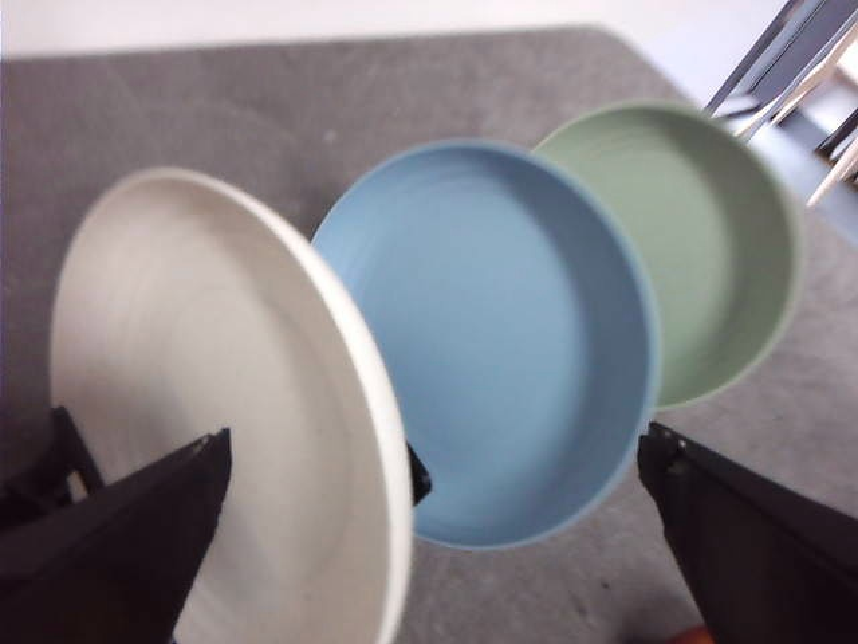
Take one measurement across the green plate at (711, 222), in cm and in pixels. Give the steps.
Actual span: about 17.4 cm
Edge pixels: (628, 105), (754, 363)
Span in the image = sqrt((754 - 628)^2 + (363 - 105)^2) = 287 px
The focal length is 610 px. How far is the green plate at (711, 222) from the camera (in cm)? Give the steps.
Distance from the camera = focal length * actual span / span in the image = 610 * 17.4 / 287 = 37.0 cm
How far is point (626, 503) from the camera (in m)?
0.413
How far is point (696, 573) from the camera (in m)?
0.056
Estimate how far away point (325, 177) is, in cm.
49.2
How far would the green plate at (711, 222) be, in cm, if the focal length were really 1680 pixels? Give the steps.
Distance from the camera = focal length * actual span / span in the image = 1680 * 17.4 / 287 = 101.9 cm
